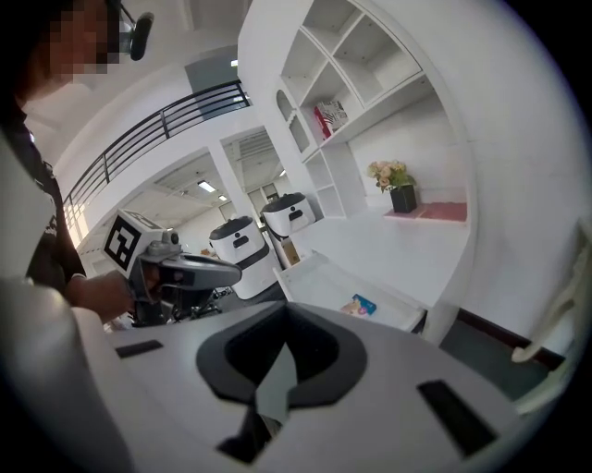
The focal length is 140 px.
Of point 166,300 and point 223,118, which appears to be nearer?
point 166,300

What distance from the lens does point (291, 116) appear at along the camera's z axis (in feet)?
2.761

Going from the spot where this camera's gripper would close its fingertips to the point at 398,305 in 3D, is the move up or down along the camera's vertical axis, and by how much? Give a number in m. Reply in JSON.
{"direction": "down", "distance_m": 0.160}

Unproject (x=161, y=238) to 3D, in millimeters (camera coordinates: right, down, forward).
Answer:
(-187, 5, 162)

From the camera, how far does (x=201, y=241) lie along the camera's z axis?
5.088 m

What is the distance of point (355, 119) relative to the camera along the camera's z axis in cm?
49.0

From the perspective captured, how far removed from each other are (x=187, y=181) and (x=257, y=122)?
232.6 centimetres

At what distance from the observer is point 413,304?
223mm

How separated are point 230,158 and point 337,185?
2993 millimetres

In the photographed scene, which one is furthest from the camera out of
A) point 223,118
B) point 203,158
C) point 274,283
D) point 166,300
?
point 203,158

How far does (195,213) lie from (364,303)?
613.4 cm

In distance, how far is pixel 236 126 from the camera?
1.839 metres

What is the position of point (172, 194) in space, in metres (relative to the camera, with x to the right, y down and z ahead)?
(-2.910, -1.020, 2.814)

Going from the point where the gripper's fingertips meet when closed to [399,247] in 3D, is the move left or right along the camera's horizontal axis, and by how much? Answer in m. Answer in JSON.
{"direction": "right", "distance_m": 0.383}

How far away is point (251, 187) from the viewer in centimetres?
454.2

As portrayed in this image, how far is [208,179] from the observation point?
10.971 feet

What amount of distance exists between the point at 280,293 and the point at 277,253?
1.596ft

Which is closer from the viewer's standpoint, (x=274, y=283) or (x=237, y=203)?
(x=274, y=283)

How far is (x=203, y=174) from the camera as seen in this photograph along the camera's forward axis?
3001 mm

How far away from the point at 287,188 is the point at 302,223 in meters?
3.635

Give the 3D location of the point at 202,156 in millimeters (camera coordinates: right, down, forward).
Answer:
(-1700, -1536, 2253)

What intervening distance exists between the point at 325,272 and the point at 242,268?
3.257 ft

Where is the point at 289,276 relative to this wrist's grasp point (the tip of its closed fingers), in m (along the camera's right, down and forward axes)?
(0.004, 0.165, 0.613)

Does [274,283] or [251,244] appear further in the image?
[274,283]

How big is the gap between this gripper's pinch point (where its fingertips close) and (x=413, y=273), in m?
0.378

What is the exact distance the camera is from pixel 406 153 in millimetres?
540

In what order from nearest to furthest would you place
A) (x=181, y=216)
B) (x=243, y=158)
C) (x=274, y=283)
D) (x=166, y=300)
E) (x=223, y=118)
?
1. (x=166, y=300)
2. (x=274, y=283)
3. (x=223, y=118)
4. (x=243, y=158)
5. (x=181, y=216)
